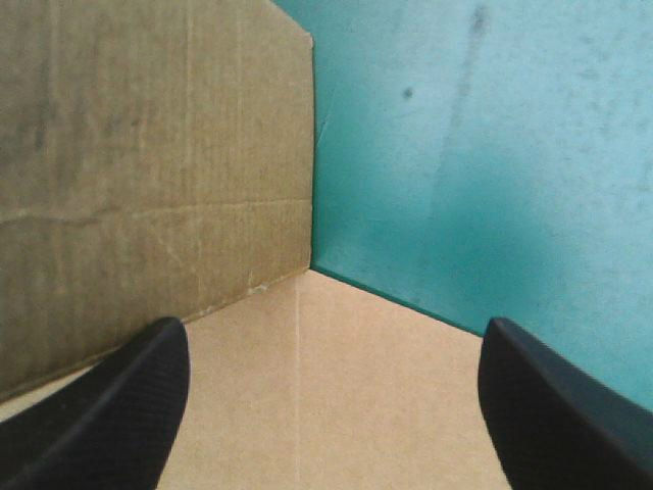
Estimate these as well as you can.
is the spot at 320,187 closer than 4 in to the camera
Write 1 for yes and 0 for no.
0
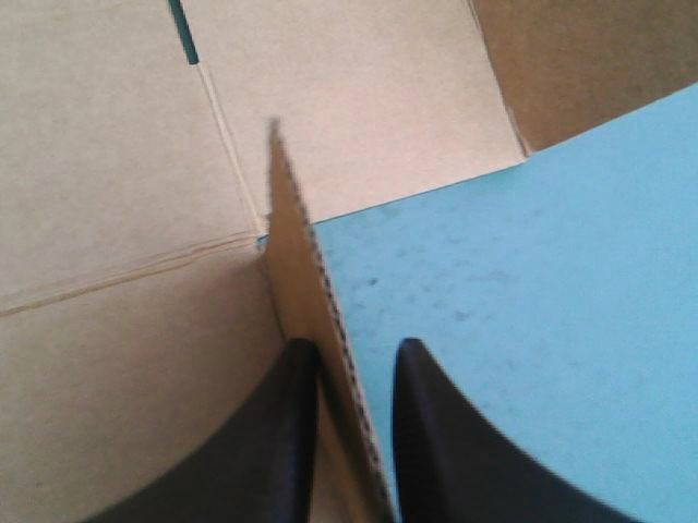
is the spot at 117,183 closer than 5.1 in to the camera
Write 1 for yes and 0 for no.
0
